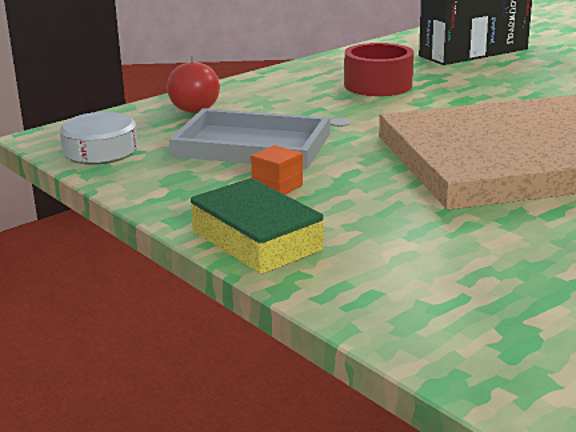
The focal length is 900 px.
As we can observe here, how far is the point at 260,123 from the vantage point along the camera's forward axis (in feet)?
3.512

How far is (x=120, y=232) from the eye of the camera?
0.881 meters

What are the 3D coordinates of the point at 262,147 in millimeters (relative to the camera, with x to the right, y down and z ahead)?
(-28, -74, 971)

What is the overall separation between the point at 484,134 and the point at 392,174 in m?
0.113

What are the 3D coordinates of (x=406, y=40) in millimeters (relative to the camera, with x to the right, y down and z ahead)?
(190, -282, 1438)

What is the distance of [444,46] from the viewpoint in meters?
1.293

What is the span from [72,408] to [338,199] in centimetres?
123.5

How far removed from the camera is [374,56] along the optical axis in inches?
49.11

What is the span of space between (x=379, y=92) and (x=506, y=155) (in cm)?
30.5

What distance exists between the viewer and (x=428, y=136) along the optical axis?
0.966 metres

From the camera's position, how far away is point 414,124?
1001 mm

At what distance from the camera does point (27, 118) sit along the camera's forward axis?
2638 millimetres

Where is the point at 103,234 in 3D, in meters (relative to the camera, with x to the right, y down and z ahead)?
(-0.553, 0.054, 2.683)

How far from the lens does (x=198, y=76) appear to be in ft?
3.628

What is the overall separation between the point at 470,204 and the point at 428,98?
1.106 ft

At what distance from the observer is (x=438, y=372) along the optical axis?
0.631m
